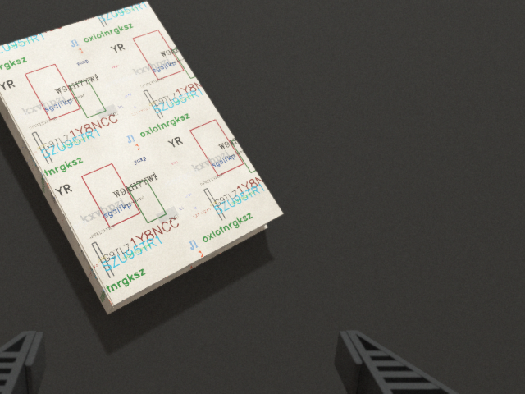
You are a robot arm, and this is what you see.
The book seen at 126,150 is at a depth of 32.9cm.
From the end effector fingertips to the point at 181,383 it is 16.8cm.
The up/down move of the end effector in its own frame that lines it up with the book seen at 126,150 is 0.5cm up.
